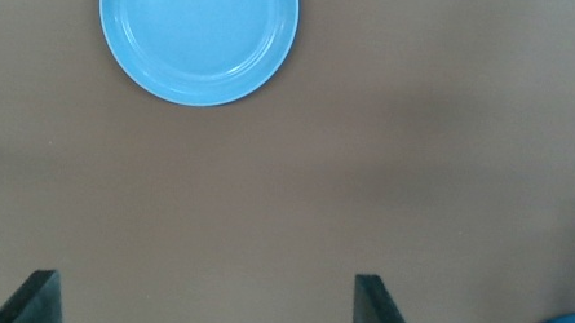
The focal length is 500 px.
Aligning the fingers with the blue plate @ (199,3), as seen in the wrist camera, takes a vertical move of 122 millimeters up.
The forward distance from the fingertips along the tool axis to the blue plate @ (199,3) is 372 millimeters.
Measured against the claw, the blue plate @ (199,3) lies left.
